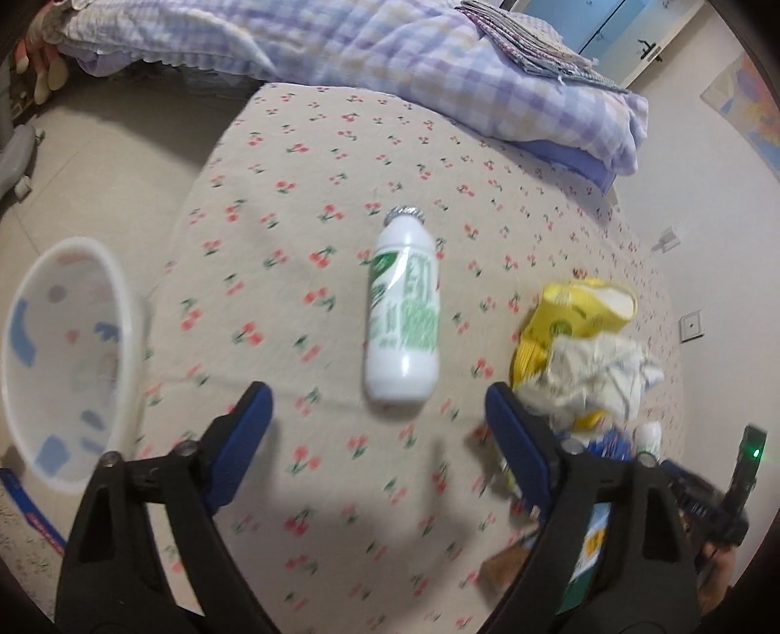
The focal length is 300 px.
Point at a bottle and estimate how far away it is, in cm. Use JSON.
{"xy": [402, 350], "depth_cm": 14.5}
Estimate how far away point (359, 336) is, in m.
0.174
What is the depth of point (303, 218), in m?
0.192
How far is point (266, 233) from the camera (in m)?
0.182
